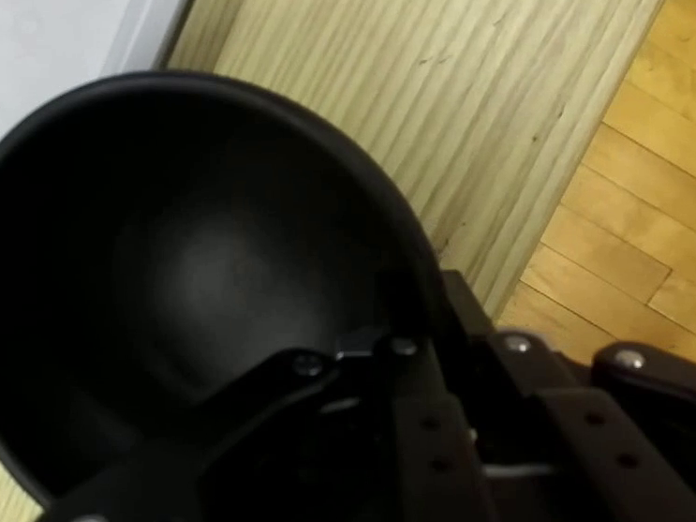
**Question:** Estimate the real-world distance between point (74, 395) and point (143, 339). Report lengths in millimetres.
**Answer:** They're about 25 millimetres apart.

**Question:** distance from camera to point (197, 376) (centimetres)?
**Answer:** Point (197, 376) sits about 20.6 centimetres away.

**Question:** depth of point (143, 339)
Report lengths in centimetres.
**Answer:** Close to 20.2 centimetres.

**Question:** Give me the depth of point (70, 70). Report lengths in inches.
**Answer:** I'd estimate 8.6 inches.

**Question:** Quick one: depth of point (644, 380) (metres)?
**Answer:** The camera is 0.121 metres from point (644, 380).

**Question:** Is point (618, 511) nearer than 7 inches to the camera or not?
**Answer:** Yep.

